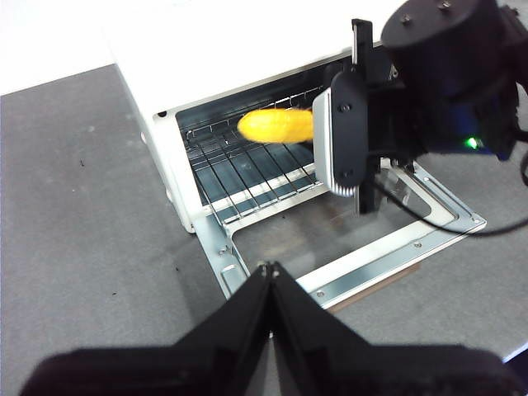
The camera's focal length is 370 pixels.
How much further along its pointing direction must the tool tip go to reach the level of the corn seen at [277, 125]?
22.6 centimetres more.

